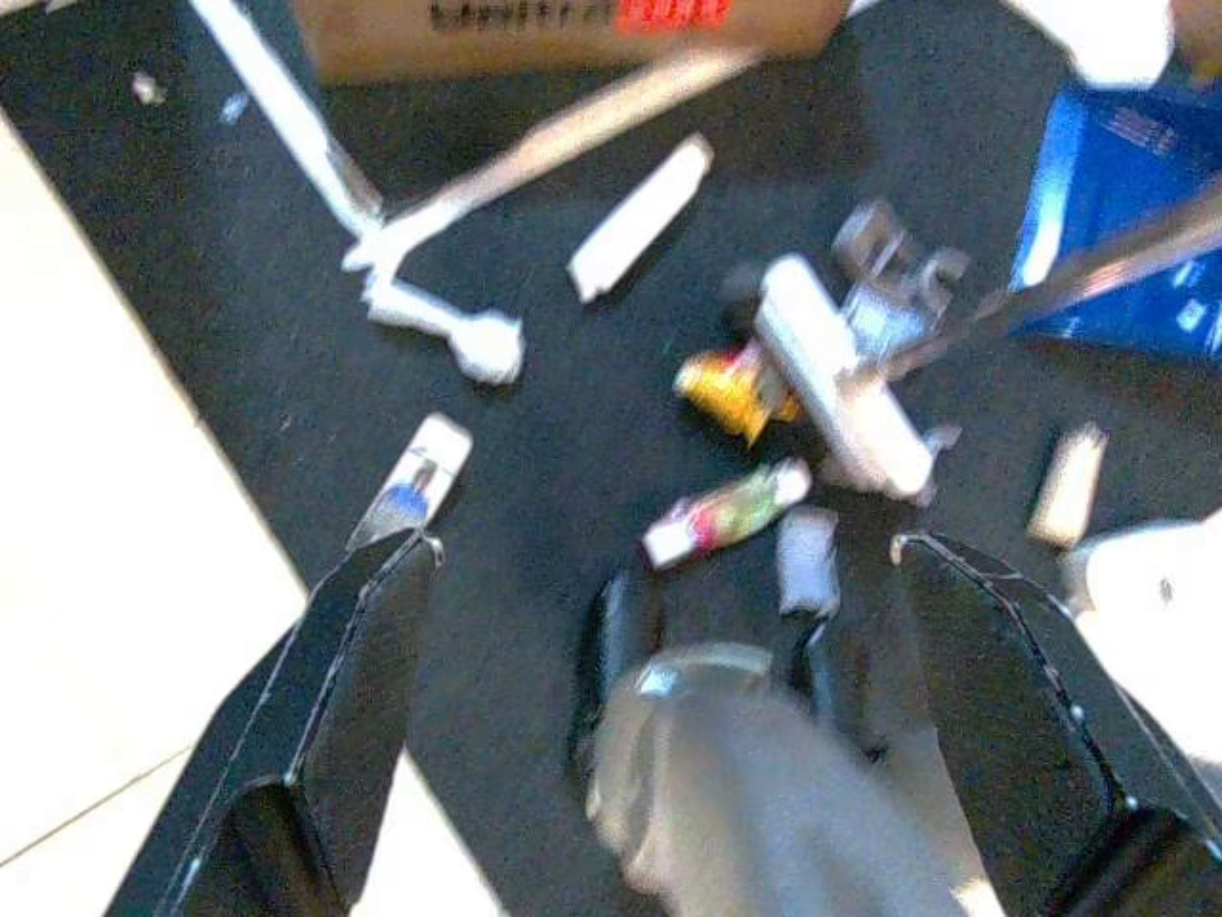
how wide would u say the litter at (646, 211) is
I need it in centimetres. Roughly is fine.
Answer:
4 centimetres
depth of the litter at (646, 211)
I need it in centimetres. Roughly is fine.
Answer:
67 centimetres
